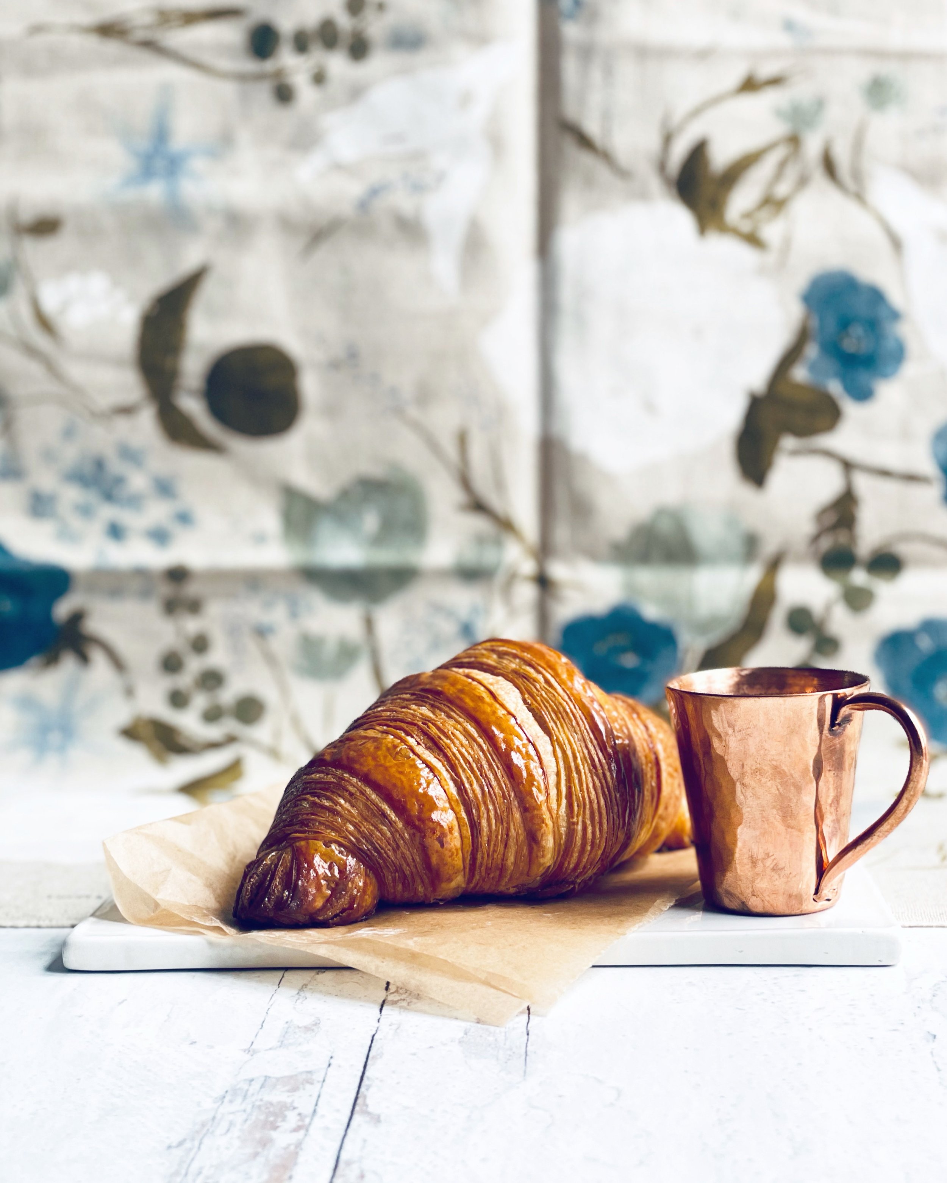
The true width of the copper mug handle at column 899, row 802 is 33mm.
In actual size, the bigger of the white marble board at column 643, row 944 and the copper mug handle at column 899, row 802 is the white marble board.
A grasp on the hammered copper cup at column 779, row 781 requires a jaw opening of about 73mm.
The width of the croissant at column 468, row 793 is 71mm.
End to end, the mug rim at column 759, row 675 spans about 66mm.
